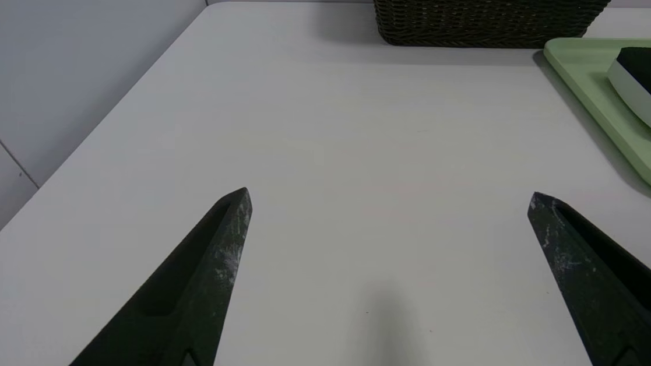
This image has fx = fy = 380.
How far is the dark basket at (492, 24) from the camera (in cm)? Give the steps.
True size ≈ 23.2 cm
Edge pixels: (377, 24), (589, 24)
Size in pixels = 589 − 377 = 212 px
Depth = focal length × true size ÷ size in pixels = 380 × 23.2 ÷ 212 = 41.6 cm
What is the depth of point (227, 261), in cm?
9.9
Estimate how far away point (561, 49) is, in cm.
41.3
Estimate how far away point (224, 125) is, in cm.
31.4
